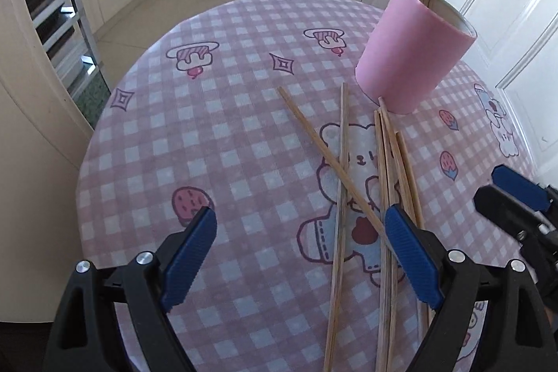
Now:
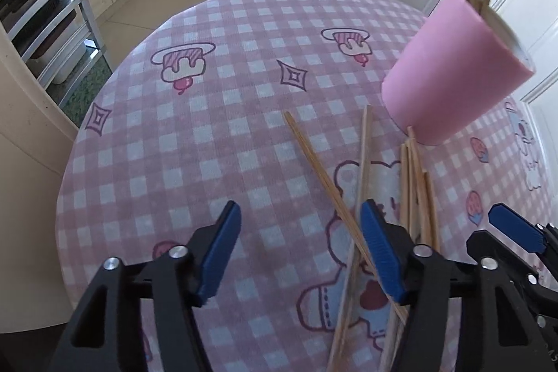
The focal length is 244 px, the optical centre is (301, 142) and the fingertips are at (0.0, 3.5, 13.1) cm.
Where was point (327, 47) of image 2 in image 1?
[309, 43]
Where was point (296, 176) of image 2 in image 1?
[289, 134]
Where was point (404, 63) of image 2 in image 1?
[370, 48]
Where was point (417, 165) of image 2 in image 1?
[389, 127]
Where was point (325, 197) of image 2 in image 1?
[314, 148]
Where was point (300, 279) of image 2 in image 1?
[298, 214]
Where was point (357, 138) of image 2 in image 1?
[336, 106]
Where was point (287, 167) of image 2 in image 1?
[282, 127]
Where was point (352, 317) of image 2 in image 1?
[347, 250]
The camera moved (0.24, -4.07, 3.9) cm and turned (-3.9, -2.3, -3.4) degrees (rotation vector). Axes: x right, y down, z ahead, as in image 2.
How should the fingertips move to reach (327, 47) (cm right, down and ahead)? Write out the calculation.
In image 1: (309, 43)
Lens distortion: too large to triangulate
Depth by eye ≈ 20.6 cm
Right of the camera ≈ 2.3 cm
Down from the camera ≈ -8.5 cm
From the fingertips = (right, down, depth) − fingertips = (2.3, -8.5, 20.6) − (0.0, 3.5, 13.1) = (2.3, -12.0, 7.5) cm
Between the fingers? no
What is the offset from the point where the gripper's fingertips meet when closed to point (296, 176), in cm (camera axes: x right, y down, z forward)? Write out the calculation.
In image 1: (289, 134)
Lens distortion: small
Corrected for the turn = (289, 134) rotated by (3.9, 2.3, 3.4) degrees = (300, 117)
Shift in y = 117 − 176 = -59 px
Pixels from centre = 117 − 142 = -25 px
Depth = (focal length × move down − pixels from centre × move ahead) / shift = (244 × (-4.07) − (-25) × 3.9) / (-59) = (-993.08 − (-97.5)) / (-59) = -895.58 / (-59) = 15.2 cm
Right of the camera = (x − centre x) × depth / focal length = (296 − 301) × 15.2 / 244 = -0.3 cm
Down from the camera = (y − centre y) × depth / focal length = (176 − 142) × 15.2 / 244 = 2.1 cm
From the fingertips = (right, down, depth) − fingertips = (-0.3, 2.1, 15.2) − (0.0, 3.5, 13.1) = (-0.3, -1.4, 2.1) cm
Between the fingers? no
